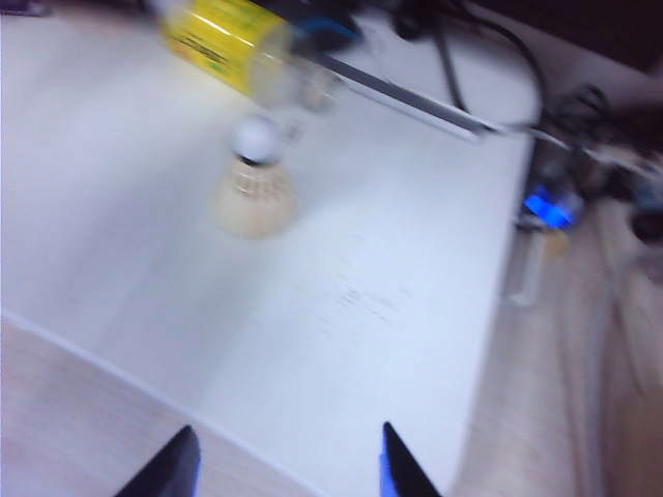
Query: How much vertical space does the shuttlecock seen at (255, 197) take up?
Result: Around 82 mm
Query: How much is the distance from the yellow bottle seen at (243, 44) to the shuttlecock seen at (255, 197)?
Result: Around 129 mm
